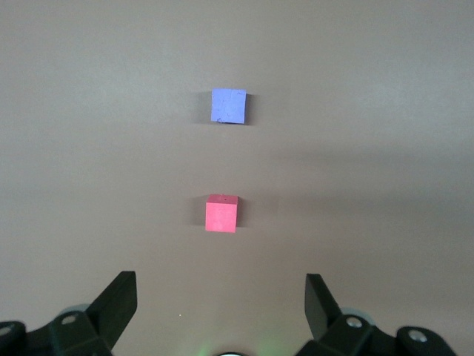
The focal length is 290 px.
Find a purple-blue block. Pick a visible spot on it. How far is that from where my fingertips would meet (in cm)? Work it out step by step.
Where the fingertips would meet: pixel (221, 289), depth ≈ 16.4 cm
Purple-blue block: pixel (227, 100), depth ≈ 51.7 cm
Forward = object depth − fingertip depth = 51.7 − 16.4 = 35.3 cm
Right of the fingertips ≈ -1.1 cm
Down from the fingertips ≈ -20.8 cm
Straight-line distance = √(forward² + right² + down²) = √(35.3² + (-1.1)² + (-20.8)²) = 41.0 cm
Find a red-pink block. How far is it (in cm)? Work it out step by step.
Pixel: (221, 207)
Opposite edges: (220, 231), (222, 194)
Size in the image = √((222 − 220)² + (231 − 194)²) = 37 px
True size ≈ 7.6 cm
Distance = focal length × true size / size in the image = 290 × 7.6 / 37 = 59.6 cm
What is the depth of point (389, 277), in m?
0.648
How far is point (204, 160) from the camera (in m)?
0.600
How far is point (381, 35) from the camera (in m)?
0.541
